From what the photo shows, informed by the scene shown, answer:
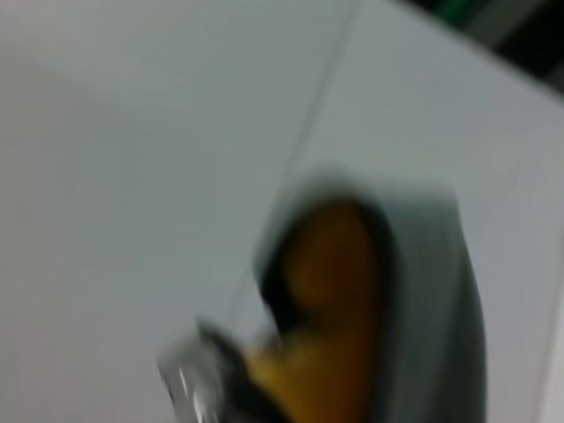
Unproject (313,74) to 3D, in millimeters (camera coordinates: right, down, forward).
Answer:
(38, -164, 879)

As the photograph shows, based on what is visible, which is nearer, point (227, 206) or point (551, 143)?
point (227, 206)

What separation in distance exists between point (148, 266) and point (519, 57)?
203.7 cm

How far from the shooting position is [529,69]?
2.48 m

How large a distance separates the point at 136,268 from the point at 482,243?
0.43 m

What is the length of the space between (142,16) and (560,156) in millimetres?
568

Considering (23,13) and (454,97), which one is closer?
(23,13)

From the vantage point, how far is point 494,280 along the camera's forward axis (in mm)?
904

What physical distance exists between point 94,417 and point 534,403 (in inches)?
20.09

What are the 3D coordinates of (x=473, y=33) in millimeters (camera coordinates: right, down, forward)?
(574, -535, 2210)

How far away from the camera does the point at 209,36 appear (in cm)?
84.0

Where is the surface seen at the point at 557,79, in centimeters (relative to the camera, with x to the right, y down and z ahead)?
(91.2, -43.9, 244.9)

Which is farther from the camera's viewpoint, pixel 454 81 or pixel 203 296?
pixel 454 81

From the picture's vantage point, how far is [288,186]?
83.6cm

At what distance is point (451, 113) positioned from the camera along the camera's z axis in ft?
3.07

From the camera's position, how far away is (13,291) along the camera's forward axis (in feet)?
2.32

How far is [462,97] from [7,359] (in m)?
0.62

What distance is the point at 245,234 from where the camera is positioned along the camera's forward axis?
805 mm

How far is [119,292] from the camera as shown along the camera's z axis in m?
0.74

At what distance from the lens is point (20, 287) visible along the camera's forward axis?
71.1 centimetres

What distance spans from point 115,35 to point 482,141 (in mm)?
471
